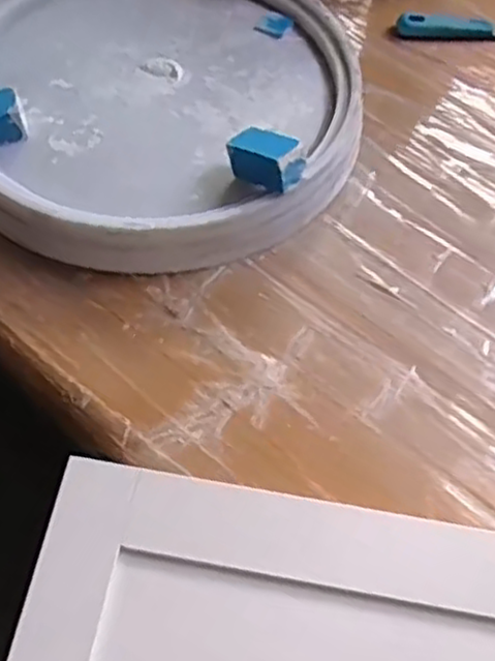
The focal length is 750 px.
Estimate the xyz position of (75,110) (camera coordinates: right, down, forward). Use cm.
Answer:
(-12.1, -15.4, 54.1)

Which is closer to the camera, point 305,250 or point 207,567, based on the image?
point 207,567

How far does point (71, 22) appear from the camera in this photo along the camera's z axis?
58.8 centimetres

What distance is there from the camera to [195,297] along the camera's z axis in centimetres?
47.9

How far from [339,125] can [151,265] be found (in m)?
0.16

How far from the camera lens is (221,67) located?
57.0cm

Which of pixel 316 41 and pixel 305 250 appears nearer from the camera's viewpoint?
pixel 305 250

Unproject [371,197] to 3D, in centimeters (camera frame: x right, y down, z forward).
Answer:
(8.6, -9.2, 53.1)

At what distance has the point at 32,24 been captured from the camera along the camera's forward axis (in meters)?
0.58

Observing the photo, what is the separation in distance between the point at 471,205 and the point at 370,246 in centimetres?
8.4

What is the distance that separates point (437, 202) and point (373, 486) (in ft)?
0.73

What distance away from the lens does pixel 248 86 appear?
0.56 meters

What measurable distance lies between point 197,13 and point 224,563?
1.393 feet

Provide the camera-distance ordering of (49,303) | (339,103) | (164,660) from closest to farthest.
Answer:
(164,660)
(49,303)
(339,103)

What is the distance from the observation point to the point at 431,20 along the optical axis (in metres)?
0.63

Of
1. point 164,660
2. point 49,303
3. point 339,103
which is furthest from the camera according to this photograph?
point 339,103

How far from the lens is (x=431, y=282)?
1.623 ft

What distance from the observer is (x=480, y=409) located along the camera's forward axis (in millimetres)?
447

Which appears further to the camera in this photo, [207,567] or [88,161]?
[88,161]

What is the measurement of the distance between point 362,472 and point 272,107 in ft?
0.90

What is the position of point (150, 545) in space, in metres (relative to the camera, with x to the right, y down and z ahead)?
(-0.050, 0.111, 0.383)

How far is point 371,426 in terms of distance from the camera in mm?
435
